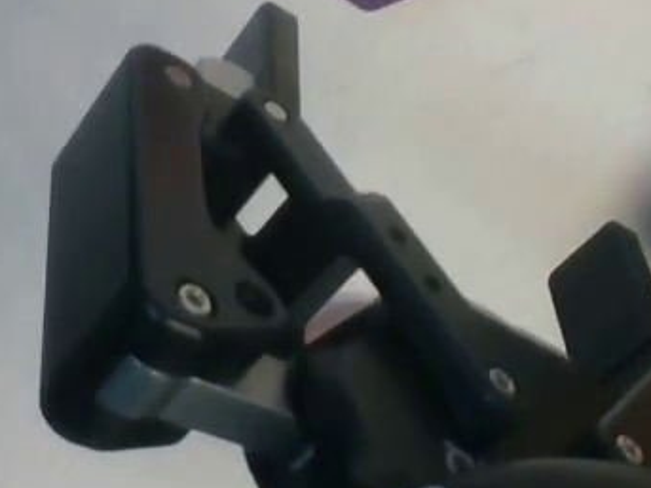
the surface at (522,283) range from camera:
448 millimetres
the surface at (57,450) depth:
475 millimetres
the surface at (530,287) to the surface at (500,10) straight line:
120 millimetres
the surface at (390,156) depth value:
403 millimetres
